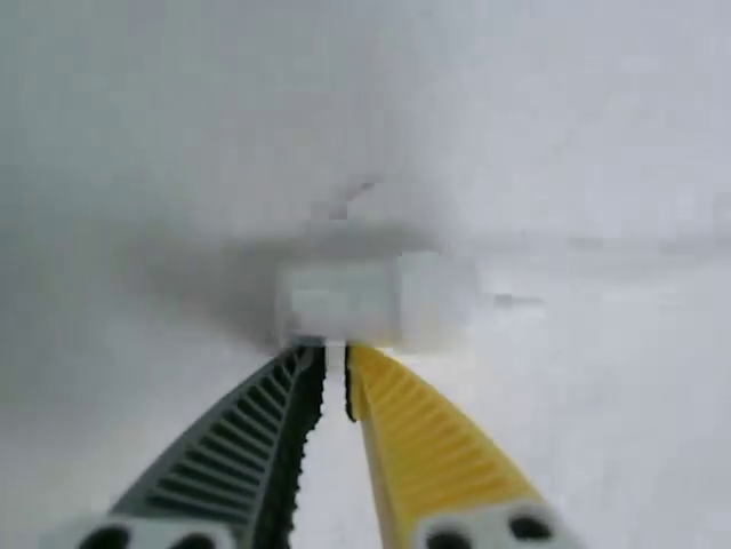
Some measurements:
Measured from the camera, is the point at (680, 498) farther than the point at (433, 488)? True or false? True
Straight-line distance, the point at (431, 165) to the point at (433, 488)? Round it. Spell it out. Six centimetres
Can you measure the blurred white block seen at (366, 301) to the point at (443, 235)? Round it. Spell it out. Two centimetres
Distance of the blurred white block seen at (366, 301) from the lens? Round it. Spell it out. Twelve centimetres
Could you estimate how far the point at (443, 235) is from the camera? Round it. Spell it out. Twelve centimetres
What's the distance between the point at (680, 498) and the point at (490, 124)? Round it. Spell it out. Eleven centimetres
